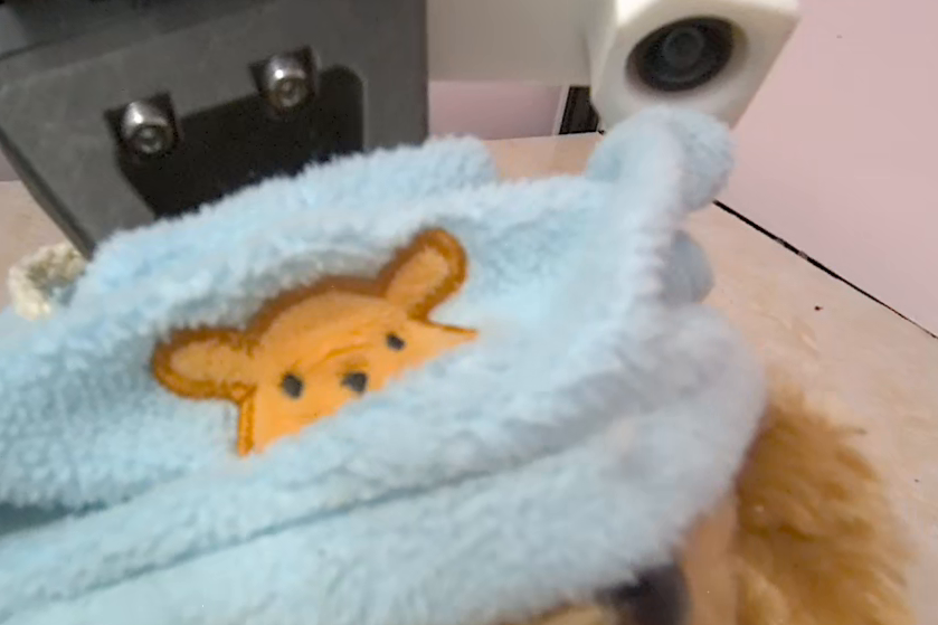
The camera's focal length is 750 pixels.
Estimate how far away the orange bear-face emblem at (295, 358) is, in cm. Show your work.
Actual size ≈ 3.1 cm
Edge pixels: (201, 398), (452, 294)
Size in the image = √((452 - 201)² + (398 - 294)²) = 272 px
Depth = focal length × actual size / size in the image = 750 × 3.1 / 272 = 8.5 cm
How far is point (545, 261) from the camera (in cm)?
8.8
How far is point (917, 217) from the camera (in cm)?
57.1
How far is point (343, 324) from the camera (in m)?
0.085
